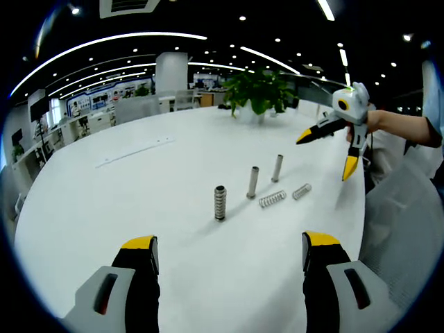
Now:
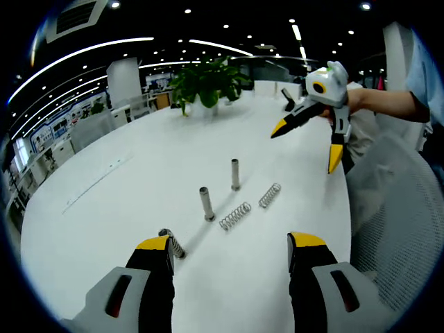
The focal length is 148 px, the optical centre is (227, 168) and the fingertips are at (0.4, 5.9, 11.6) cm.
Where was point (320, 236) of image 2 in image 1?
[335, 236]
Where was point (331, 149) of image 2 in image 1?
[347, 160]
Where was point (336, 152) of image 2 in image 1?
[351, 163]
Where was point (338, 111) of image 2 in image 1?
[357, 128]
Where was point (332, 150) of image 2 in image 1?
[348, 161]
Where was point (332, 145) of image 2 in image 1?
[348, 156]
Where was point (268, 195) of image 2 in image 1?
[300, 191]
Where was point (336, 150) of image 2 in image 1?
[351, 161]
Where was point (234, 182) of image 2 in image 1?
[274, 175]
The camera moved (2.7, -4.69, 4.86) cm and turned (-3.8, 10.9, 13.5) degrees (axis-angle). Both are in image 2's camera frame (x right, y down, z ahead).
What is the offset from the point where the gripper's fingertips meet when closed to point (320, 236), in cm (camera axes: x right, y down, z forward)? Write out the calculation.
Match in image 1: (335, 236)
Lens distortion: too large to triangulate
Depth by eye ≈ 16.5 cm
Right of the camera ≈ 13.4 cm
Down from the camera ≈ 9.9 cm
From the fingertips = (right, down, depth) - fingertips = (13.4, 9.9, 16.5) - (0.4, 5.9, 11.6) = (13.0, 4.0, 4.9) cm
Is that point where the fingertips would close? no
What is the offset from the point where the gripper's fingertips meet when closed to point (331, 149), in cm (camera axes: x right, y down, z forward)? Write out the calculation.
Match in image 1: (347, 160)
Lens distortion: too large to triangulate
Depth by eye ≈ 19.3 cm
Right of the camera ≈ 16.7 cm
Down from the camera ≈ -3.1 cm
From the fingertips = (right, down, depth) - fingertips = (16.7, -3.1, 19.3) - (0.4, 5.9, 11.6) = (16.3, -9.0, 7.7) cm
Is that point where the fingertips would close? no
